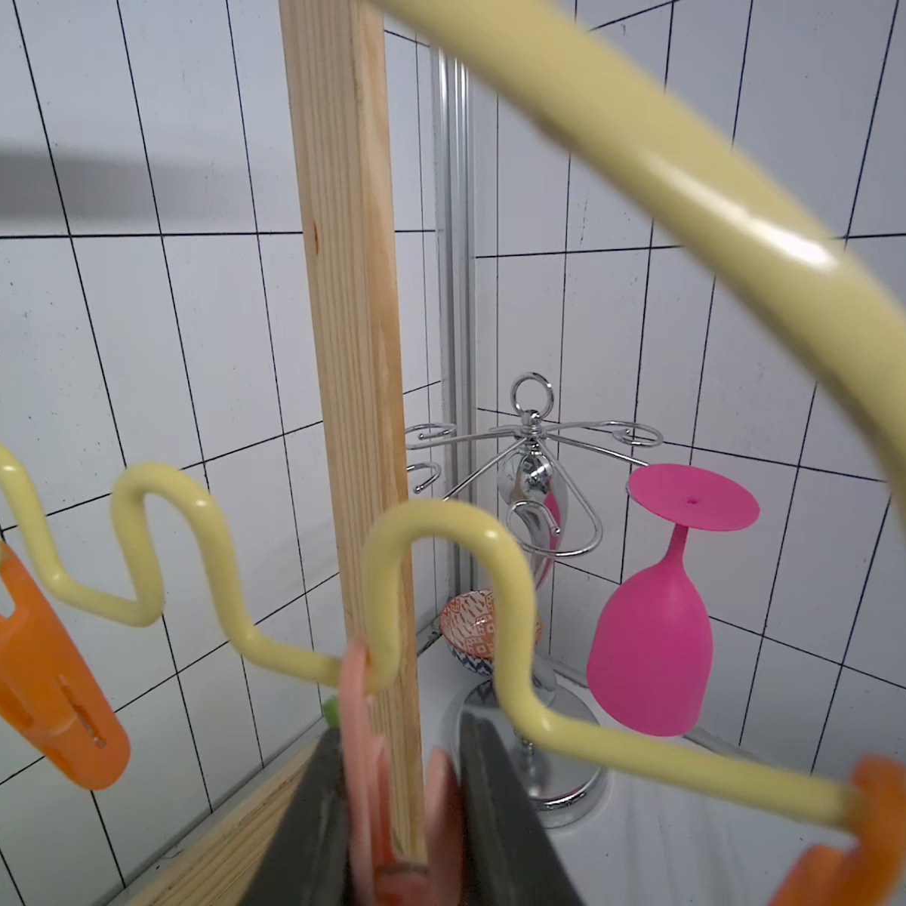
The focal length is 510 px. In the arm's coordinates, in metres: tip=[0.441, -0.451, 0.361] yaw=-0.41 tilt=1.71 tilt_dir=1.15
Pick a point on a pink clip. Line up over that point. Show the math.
Pink clip: pixel (364, 745)
Going straight down, the gripper lands at: (396, 743)
Offset right in the picture ≈ -0.004 m
Offset up in the picture ≈ -0.017 m
Picture right, in the arm's axes = (cos(yaw), sin(yaw)) = (cos(-0.41), sin(-0.41)) = (0.917, -0.399)
Picture up, in the arm's axes = (-sin(yaw), cos(yaw)) = (0.399, 0.917)
Move = offset right × picture right + offset up × picture up = -0.004 × (0.917, -0.399) + (-0.017) × (0.399, 0.917) = (-0.010, -0.014) m
New position = tip + move = (0.441, -0.451) + (-0.010, -0.014) = (0.431, -0.465) m
Distance to move = √((-0.010)² + (-0.014)²) = 0.017 m
Already lined up (within 0.02 m)? 0.017 < 0.02, so yes
